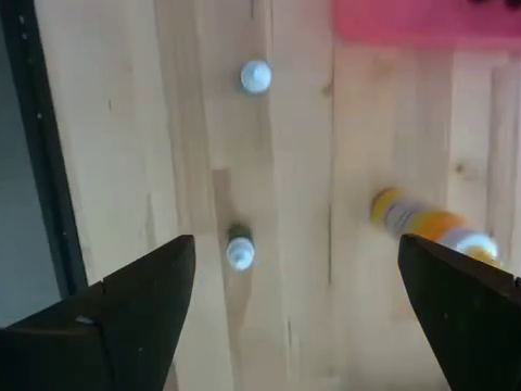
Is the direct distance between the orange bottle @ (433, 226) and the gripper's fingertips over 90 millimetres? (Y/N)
Y.
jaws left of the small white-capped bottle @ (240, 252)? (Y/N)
N.
